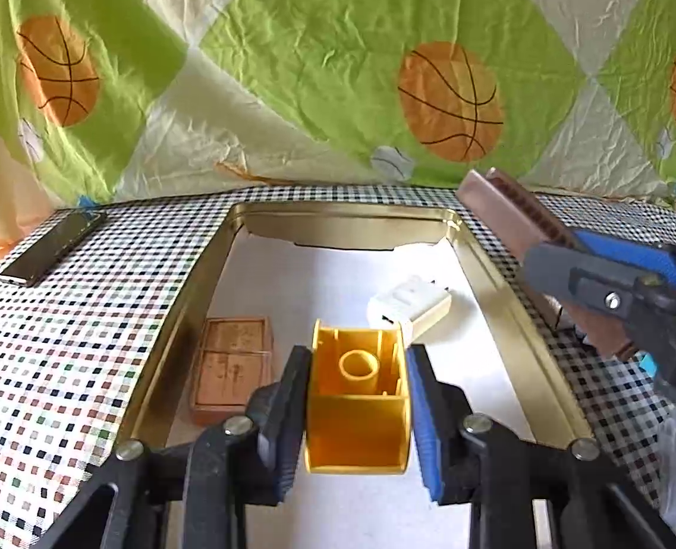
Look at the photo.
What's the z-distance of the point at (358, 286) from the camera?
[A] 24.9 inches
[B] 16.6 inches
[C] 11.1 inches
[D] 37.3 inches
C
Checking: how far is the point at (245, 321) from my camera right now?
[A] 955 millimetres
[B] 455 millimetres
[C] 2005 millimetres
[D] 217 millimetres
D
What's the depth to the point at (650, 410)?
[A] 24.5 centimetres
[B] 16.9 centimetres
B
